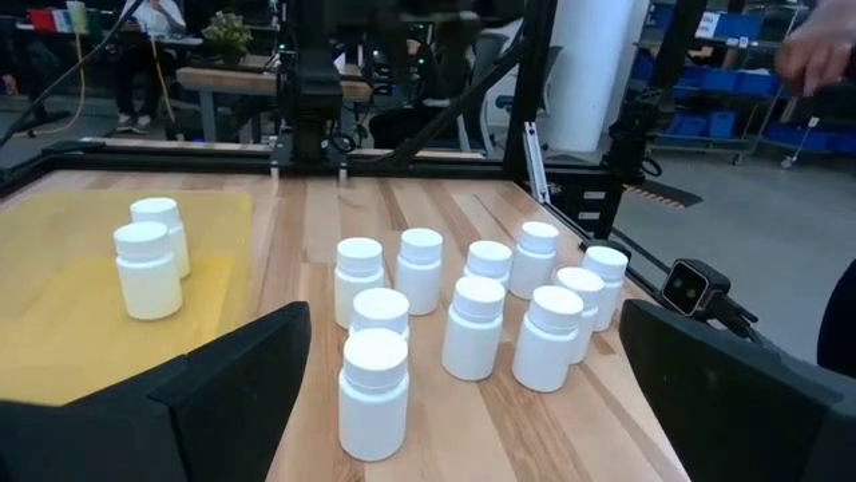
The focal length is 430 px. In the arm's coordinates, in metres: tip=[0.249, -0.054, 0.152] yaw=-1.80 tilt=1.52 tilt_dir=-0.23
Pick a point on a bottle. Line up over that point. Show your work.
Bottle: at (372, 375)
Where the gripper would land: below the picture
Error right in the picture ≈ -0.032 m
Error up in the picture ≈ 0.088 m
Picture right, in the arm's axes = (cos(yaw), sin(yaw)) = (cos(-1.80), sin(-1.80)) = (-0.227, -0.974)
Picture up, in the arm's axes = (-sin(yaw), cos(yaw)) = (0.974, -0.227)
Move = error right × picture right + error up × picture up = -0.032 × (-0.227, -0.974) + 0.088 × (0.974, -0.227) = (0.093, 0.011) m
New position = tip + move = (0.249, -0.054) + (0.093, 0.011) = (0.342, -0.043) m
Length of the move = √(0.093² + 0.011²) = 0.094 m
Lined up to begin with (within 0.02 m)? 0.094 ≥ 0.02, so no
